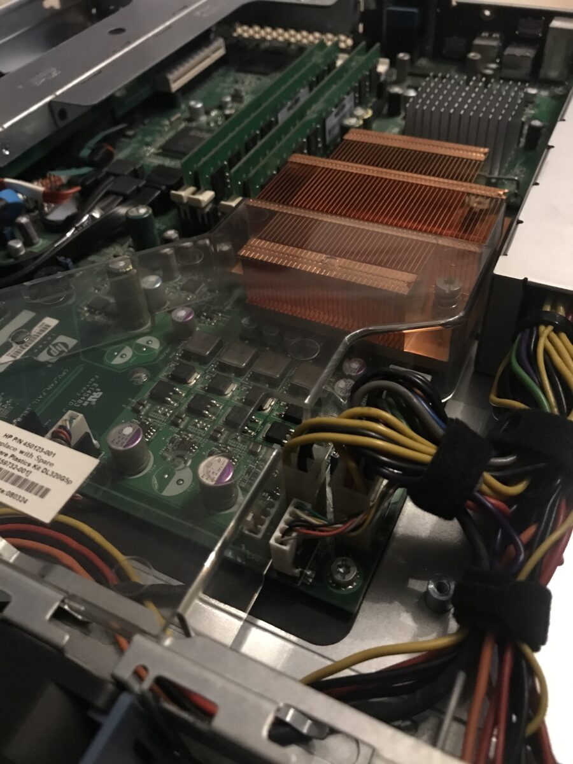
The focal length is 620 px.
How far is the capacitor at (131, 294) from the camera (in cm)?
22.1
